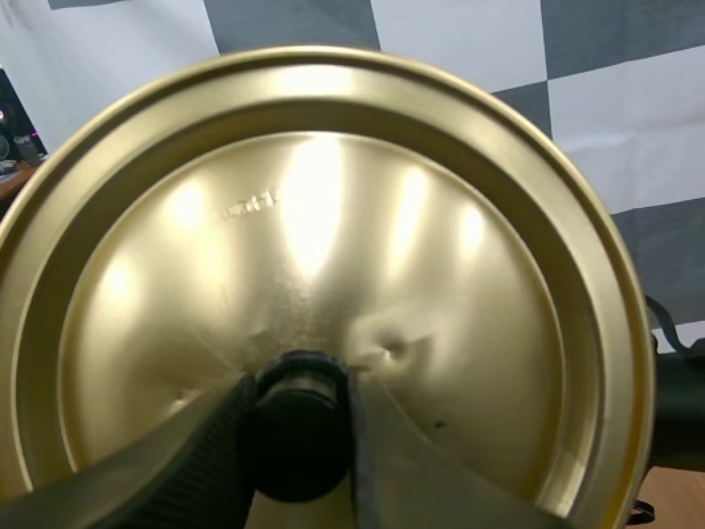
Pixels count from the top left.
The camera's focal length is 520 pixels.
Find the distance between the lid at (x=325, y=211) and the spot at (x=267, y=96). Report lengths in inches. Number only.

1.5

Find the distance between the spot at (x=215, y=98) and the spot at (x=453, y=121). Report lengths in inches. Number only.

2.8

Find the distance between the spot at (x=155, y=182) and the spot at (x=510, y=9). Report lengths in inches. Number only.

17.8

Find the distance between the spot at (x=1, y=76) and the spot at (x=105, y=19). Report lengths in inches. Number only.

143.0

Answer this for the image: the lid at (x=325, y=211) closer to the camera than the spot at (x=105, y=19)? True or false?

true

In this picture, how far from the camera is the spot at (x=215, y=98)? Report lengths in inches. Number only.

6.0

